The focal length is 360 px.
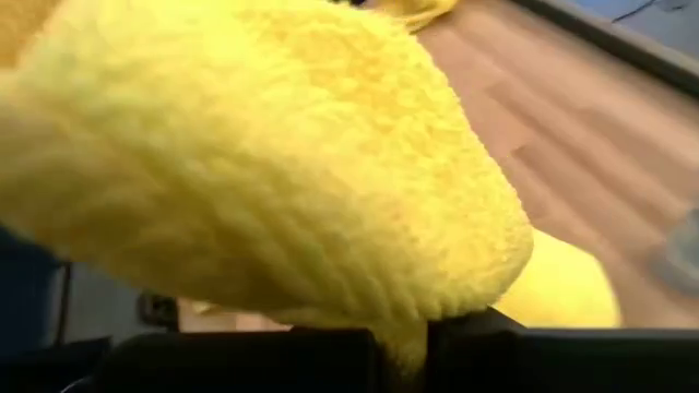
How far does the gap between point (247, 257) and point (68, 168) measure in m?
0.035

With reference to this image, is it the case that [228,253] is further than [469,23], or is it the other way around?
[469,23]

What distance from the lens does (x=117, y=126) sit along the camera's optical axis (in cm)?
6.2

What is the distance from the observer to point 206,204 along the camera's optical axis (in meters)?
0.064

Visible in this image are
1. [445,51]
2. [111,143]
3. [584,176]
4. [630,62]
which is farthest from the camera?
[445,51]

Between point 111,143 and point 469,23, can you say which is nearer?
point 111,143

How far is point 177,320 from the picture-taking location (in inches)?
21.18

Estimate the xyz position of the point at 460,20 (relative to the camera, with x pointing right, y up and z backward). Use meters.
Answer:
(0.183, 0.308, -0.613)

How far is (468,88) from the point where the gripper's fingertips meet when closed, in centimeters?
49.0

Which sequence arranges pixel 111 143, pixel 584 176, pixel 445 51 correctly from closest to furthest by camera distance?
1. pixel 111 143
2. pixel 584 176
3. pixel 445 51

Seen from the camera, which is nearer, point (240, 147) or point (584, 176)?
point (240, 147)

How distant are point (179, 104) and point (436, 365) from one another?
0.065m

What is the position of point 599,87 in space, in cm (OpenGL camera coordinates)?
(31.5, 14.1, -45.3)

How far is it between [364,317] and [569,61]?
0.560m

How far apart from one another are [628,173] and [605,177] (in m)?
0.022

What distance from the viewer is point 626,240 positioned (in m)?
0.362

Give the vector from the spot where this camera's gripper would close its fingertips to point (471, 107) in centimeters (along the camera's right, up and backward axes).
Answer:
(15.9, 14.9, -40.7)

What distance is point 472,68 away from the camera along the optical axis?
1.806ft

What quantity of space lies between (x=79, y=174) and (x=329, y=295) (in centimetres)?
5.0

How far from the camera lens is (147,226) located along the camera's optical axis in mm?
65

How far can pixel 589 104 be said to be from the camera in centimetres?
44.8

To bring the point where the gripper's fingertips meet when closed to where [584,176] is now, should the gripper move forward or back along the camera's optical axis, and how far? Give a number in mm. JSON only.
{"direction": "forward", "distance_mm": 299}

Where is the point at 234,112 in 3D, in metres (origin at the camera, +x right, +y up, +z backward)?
(-0.022, 0.015, -0.065)

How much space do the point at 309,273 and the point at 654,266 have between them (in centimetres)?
41.1

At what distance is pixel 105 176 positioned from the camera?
6.3 centimetres

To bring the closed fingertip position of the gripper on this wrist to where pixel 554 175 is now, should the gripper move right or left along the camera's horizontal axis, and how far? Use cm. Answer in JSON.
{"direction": "right", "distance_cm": 22.9}

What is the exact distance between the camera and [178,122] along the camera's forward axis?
0.206 feet
